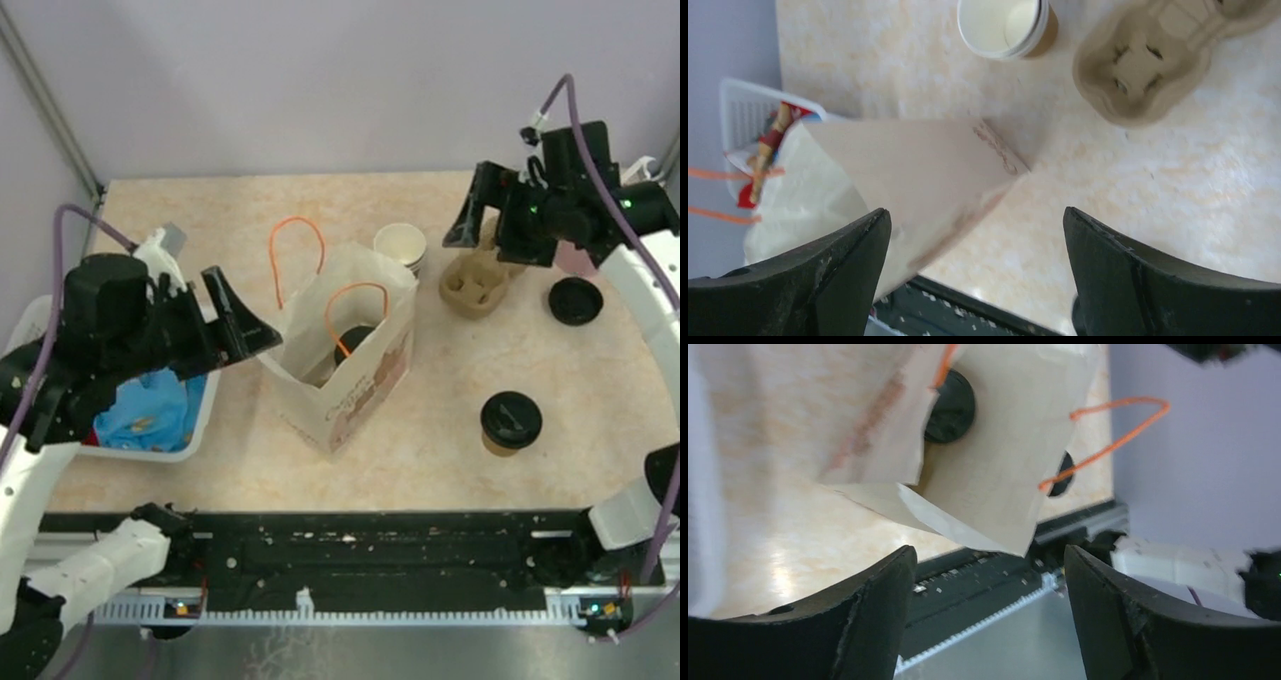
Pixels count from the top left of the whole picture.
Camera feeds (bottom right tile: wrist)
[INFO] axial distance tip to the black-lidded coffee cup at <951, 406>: 24.7 cm
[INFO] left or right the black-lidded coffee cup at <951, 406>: left
